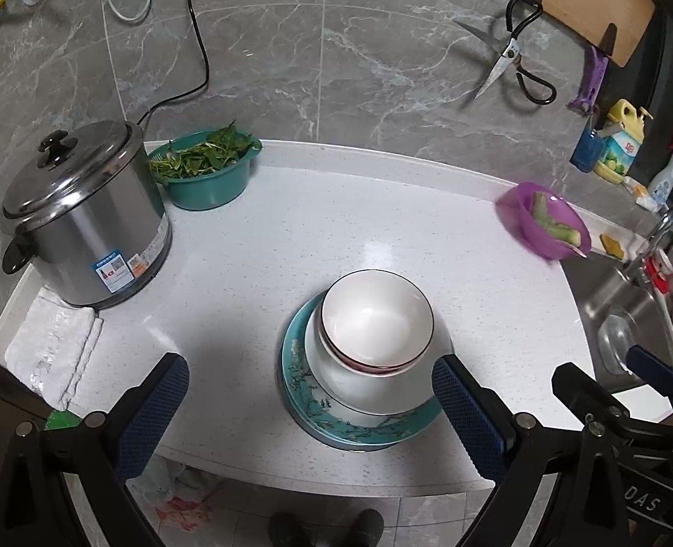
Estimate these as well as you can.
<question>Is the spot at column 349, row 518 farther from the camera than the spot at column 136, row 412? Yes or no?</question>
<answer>Yes</answer>
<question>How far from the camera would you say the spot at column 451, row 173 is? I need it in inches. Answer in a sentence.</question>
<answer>That's 23.1 inches.</answer>
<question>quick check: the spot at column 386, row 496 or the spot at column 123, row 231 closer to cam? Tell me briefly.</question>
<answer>Should be the spot at column 386, row 496.</answer>
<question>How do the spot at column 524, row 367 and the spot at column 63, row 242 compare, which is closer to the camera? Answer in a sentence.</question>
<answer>The spot at column 63, row 242 is nearer the lens.</answer>
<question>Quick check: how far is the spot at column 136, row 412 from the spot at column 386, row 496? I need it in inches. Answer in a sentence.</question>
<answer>That's roughly 12.3 inches.</answer>
